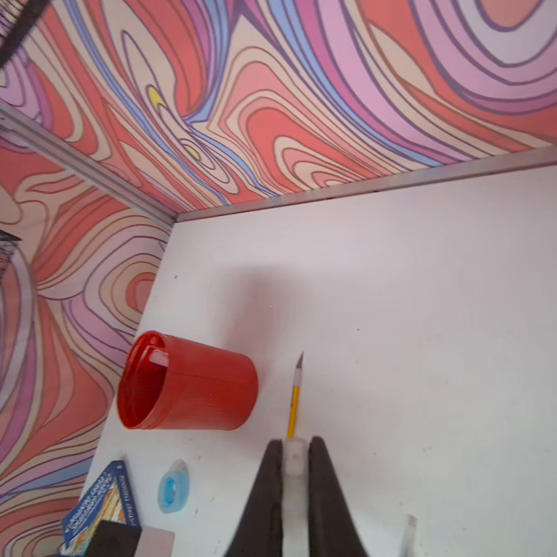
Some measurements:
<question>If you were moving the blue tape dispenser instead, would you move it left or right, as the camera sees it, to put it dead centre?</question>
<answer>Right.</answer>
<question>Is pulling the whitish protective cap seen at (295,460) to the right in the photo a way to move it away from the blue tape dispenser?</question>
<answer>Yes.</answer>
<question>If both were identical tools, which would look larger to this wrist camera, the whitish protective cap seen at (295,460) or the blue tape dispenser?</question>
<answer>The whitish protective cap.</answer>
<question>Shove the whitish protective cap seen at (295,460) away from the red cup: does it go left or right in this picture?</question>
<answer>Right.</answer>
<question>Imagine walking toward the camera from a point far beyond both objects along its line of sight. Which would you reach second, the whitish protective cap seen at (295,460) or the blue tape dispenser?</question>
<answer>The whitish protective cap.</answer>
